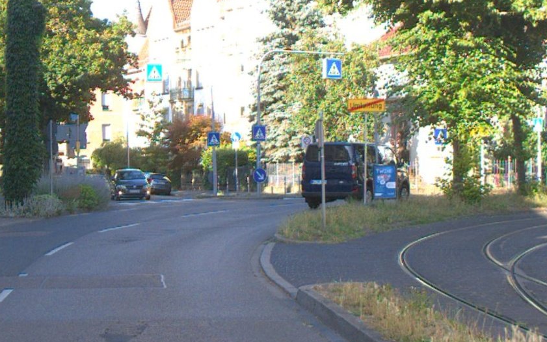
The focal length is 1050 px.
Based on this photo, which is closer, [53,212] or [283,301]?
[283,301]

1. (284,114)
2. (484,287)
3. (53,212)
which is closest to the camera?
(484,287)

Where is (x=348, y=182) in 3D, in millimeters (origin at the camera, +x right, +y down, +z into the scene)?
(2207, 320, 31986)

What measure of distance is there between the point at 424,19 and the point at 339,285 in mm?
20075

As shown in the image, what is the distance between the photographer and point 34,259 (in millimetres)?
17855

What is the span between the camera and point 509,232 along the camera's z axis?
23255 millimetres

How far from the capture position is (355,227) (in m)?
23.6

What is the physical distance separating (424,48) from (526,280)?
18911 mm

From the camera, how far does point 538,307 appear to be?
38.0 ft

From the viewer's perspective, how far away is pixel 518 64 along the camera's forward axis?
3658 cm

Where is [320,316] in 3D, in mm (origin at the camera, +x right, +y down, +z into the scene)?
(492, 1471, 11298)

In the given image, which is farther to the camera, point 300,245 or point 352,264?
point 300,245

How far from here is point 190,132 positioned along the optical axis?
7888 cm

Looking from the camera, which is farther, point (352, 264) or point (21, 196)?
point (21, 196)

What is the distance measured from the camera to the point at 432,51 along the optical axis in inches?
1277

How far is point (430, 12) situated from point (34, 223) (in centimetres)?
1292

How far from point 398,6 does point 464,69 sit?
2.72m

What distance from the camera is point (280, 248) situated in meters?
19.2

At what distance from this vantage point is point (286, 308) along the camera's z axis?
11.9 m

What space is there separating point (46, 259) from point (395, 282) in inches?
270

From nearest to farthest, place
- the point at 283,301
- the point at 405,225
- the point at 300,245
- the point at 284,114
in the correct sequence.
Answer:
1. the point at 283,301
2. the point at 300,245
3. the point at 405,225
4. the point at 284,114

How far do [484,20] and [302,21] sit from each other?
32131mm

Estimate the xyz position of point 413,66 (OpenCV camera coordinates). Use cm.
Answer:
(420, -301, 3240)
